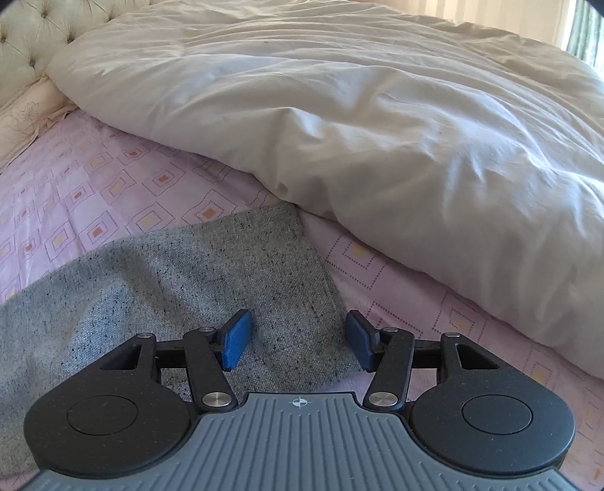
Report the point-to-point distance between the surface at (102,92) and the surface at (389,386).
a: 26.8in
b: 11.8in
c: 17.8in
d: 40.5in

c

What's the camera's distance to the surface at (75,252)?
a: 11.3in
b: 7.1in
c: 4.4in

b

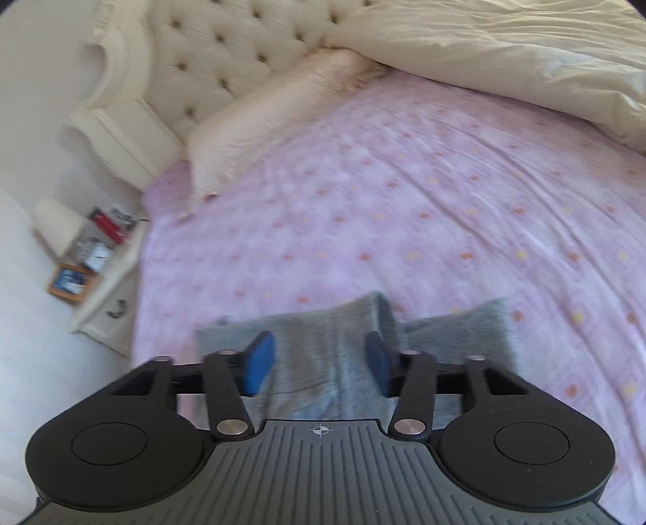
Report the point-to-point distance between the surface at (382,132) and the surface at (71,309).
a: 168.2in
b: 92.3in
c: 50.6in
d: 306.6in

c

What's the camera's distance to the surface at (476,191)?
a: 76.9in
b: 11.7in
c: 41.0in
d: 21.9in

b

